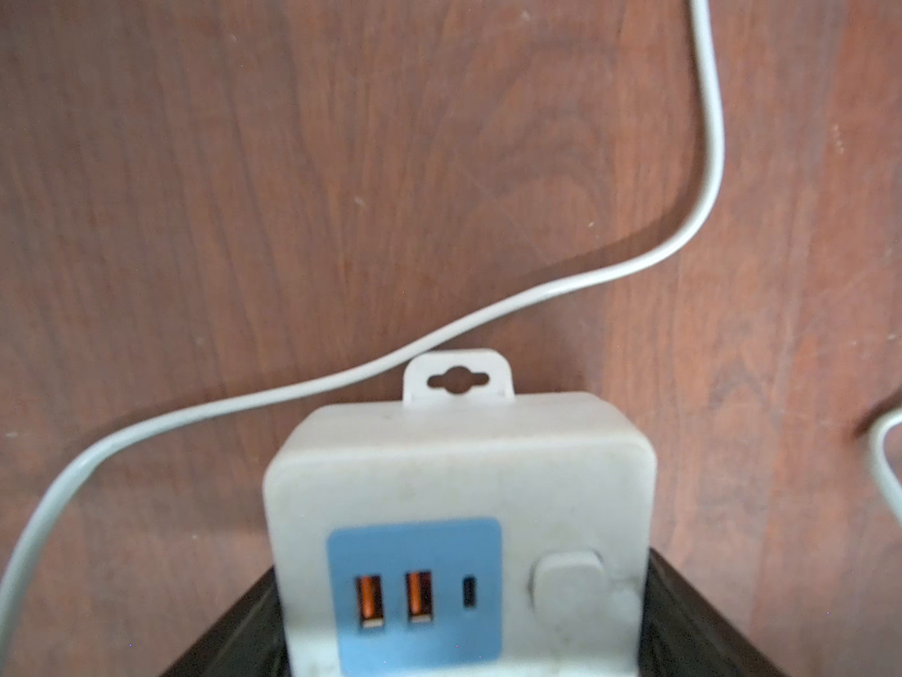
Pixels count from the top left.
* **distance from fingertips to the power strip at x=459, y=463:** 42mm
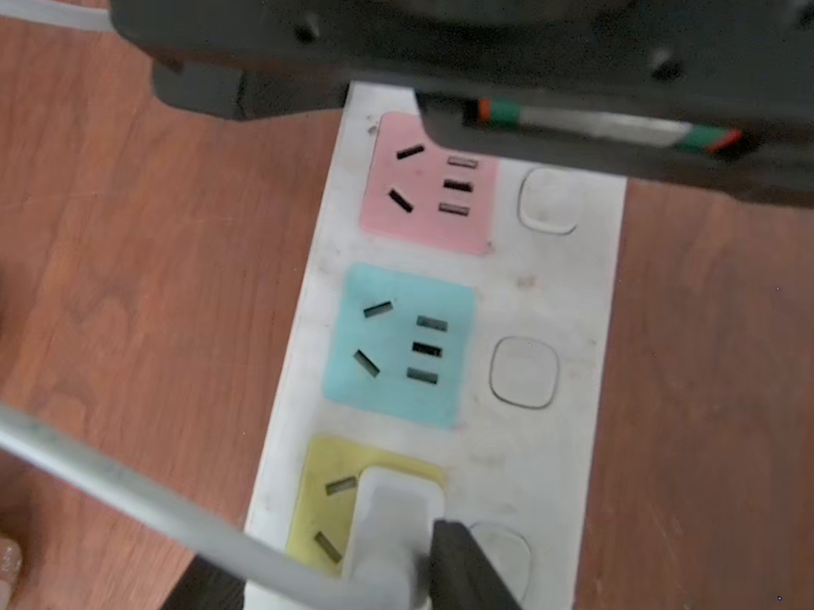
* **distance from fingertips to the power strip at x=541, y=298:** 71mm
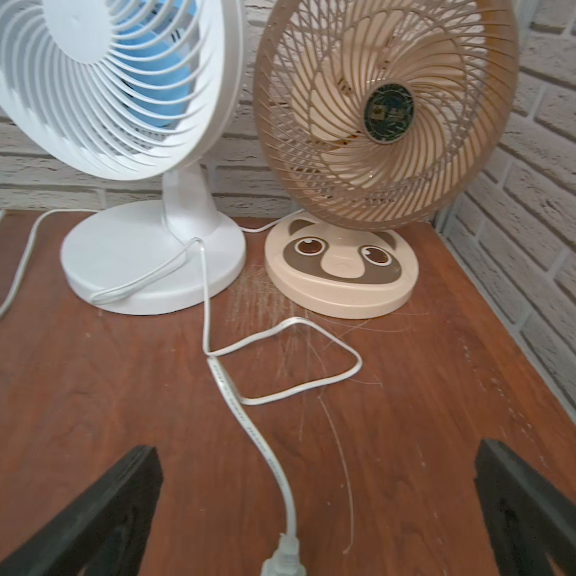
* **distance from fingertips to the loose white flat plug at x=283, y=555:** 173mm
